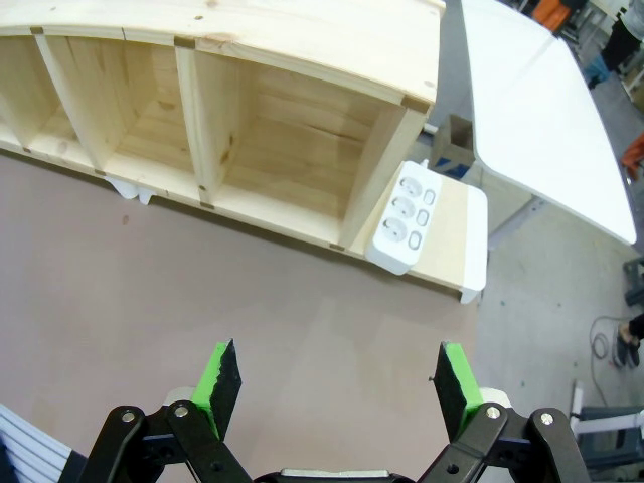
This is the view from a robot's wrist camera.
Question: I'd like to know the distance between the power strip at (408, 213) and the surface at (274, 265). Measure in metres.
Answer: ~0.211 metres

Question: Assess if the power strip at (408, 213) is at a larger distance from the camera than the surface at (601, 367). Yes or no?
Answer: no

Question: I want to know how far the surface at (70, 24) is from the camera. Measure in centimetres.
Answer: ~23.6 centimetres

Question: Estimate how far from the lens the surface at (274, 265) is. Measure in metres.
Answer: ~0.540 metres

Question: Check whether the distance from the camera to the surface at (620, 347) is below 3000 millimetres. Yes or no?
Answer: yes

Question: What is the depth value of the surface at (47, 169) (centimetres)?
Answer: ~52.8 centimetres

